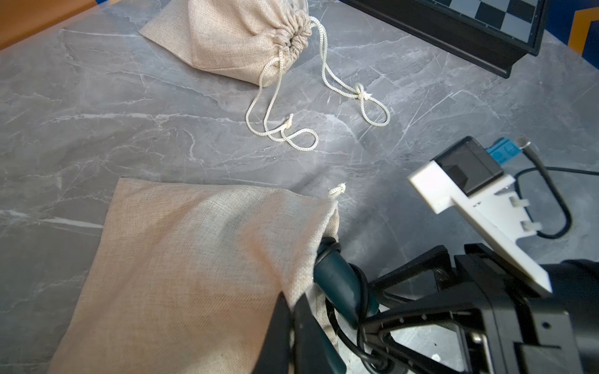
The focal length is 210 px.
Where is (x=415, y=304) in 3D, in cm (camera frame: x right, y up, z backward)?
(8.1, -7.5, -13.9)

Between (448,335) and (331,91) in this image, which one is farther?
(331,91)

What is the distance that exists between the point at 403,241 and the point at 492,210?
4.07 inches

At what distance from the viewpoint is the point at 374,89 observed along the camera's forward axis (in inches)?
11.29

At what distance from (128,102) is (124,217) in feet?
0.46

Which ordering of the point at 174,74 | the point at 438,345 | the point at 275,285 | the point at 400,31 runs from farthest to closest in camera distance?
the point at 400,31, the point at 174,74, the point at 438,345, the point at 275,285

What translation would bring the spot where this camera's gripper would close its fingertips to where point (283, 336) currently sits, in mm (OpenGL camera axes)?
(-3, 4, 27)

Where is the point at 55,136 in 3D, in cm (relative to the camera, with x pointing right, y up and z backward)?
(-27.8, 5.2, -24.5)

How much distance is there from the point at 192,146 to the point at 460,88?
36.6cm

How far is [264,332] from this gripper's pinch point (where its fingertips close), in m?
0.03

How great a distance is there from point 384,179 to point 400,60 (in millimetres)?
177

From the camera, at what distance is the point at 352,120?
0.27 metres

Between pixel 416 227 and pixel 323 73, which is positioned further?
pixel 323 73

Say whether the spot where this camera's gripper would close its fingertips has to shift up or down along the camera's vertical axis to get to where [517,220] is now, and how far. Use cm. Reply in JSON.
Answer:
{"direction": "up", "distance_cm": 2.8}

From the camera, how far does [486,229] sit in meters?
0.13

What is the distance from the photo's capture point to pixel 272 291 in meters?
0.10

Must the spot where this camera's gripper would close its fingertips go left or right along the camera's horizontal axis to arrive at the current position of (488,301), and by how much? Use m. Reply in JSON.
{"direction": "right", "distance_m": 0.103}

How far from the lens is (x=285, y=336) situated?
6.8 cm

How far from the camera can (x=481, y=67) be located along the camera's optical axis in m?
0.30

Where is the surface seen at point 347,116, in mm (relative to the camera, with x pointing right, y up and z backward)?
(70, 82, -273)

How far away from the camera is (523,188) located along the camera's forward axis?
0.26 meters

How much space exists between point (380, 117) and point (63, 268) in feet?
1.26

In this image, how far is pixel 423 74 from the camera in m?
0.30

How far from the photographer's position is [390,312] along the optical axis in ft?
0.48

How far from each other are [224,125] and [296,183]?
11.2cm

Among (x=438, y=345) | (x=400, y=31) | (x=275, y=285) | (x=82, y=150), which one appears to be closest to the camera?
(x=275, y=285)

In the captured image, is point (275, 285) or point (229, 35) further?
point (229, 35)
